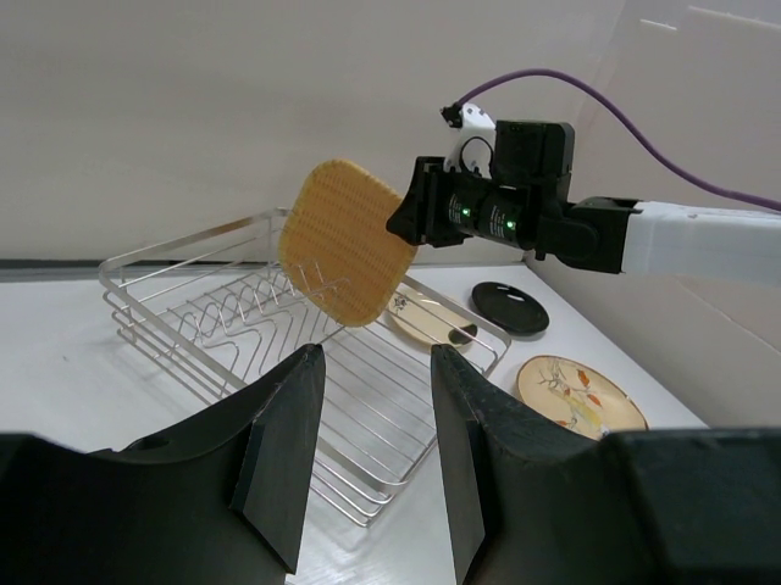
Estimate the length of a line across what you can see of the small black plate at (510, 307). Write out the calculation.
Physical size ≈ 14.8 cm
Edges: (473, 287), (544, 329)
Size in the image = √((544 − 473)² + (329 − 287)²) = 82 px
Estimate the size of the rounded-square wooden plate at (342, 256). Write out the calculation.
Physical size ≈ 18.7 cm
Edges: (311, 300), (382, 182)
Size in the image = √((382 − 311)² + (300 − 182)²) = 138 px
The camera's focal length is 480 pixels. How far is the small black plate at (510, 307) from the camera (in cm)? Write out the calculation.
Depth = focal length × physical size ÷ size in the image = 480 × 14.8 ÷ 82 = 86.6 cm
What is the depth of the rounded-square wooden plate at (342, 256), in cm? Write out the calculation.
Depth = focal length × physical size ÷ size in the image = 480 × 18.7 ÷ 138 = 65.0 cm
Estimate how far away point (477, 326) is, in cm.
78.4
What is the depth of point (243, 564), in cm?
7.5
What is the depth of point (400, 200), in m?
0.594
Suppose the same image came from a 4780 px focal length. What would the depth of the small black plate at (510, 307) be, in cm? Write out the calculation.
Depth = focal length × physical size ÷ size in the image = 4780 × 14.8 ÷ 82 = 862.7 cm
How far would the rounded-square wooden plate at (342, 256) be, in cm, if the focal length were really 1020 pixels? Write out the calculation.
Depth = focal length × physical size ÷ size in the image = 1020 × 18.7 ÷ 138 = 138.2 cm
